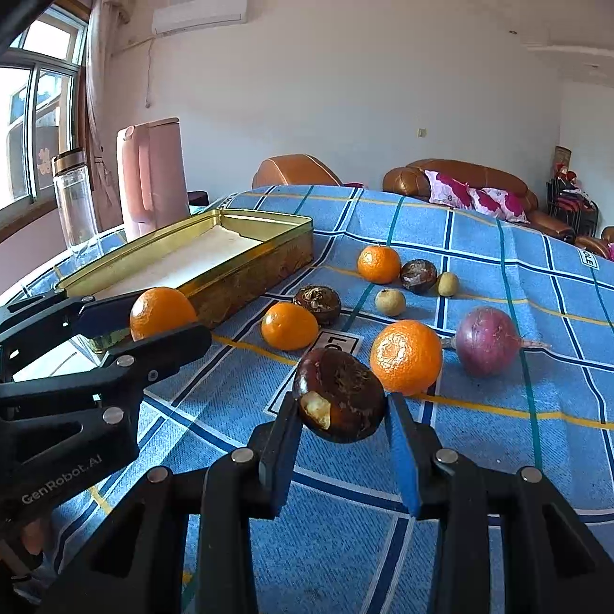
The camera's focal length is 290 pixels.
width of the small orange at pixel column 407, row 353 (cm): 4.5
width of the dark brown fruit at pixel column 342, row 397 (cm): 4.0
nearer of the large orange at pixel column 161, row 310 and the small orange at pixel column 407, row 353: large orange
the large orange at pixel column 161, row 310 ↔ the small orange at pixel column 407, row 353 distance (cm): 13.6
